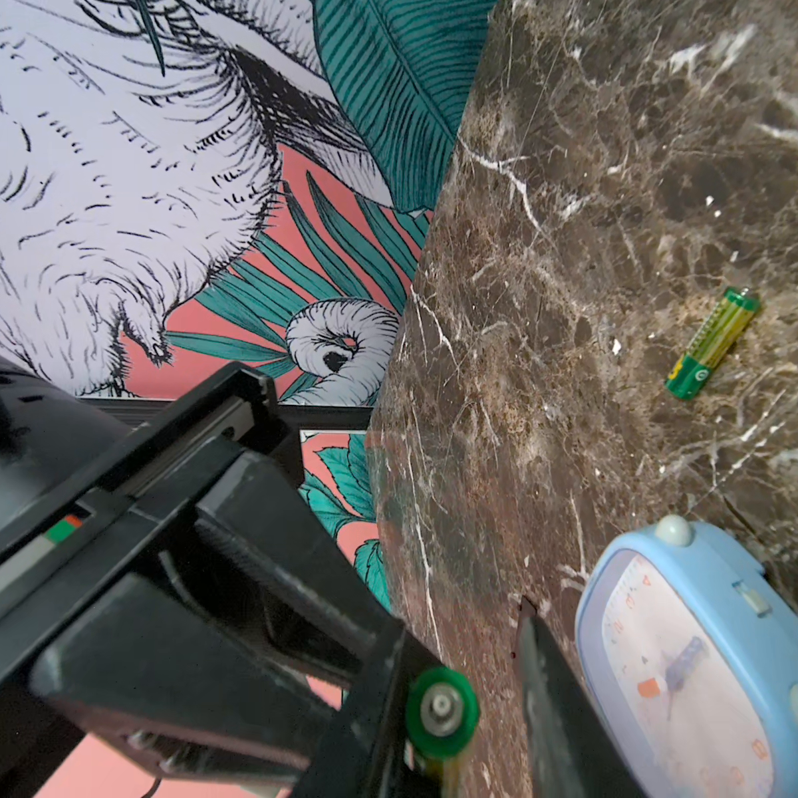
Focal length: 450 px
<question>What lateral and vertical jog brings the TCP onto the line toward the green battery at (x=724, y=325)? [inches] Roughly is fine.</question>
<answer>right by 4 inches, up by 1 inch</answer>
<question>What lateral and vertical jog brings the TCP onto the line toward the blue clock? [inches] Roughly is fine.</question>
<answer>right by 3 inches, down by 2 inches</answer>
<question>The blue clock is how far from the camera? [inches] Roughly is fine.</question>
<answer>about 5 inches</answer>
